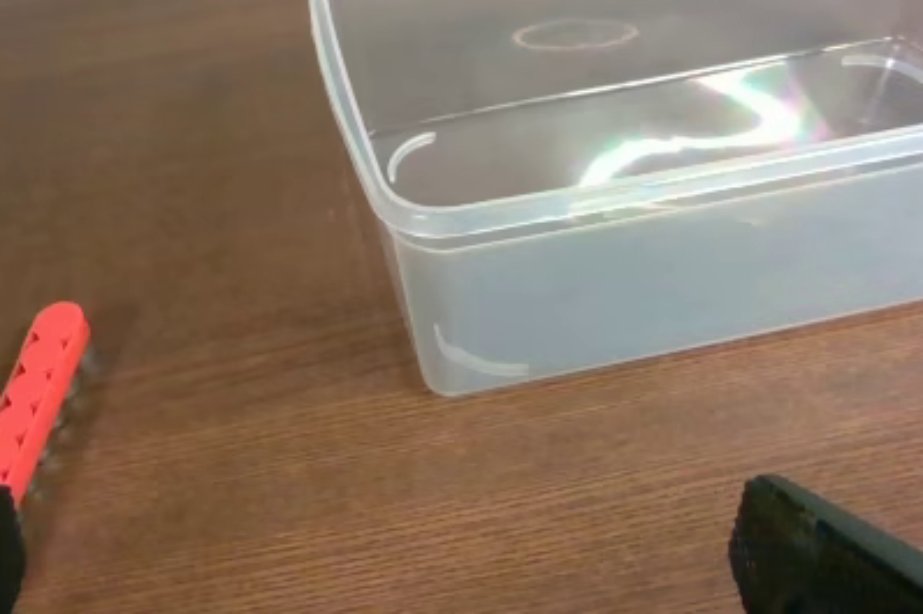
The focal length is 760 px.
which way to nudge the arm for the orange perforated strip, left or right -> My answer: left.
Can you confirm the container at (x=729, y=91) lies to the right of the end effector? True or false? -> true
How far should I advance the hand so its fingertips are level with the orange perforated strip? A rough figure will do. -> 147 millimeters ahead.
Is the gripper going to be short of the container even after moving 100 millimeters in the direction it points? True or false? -> true
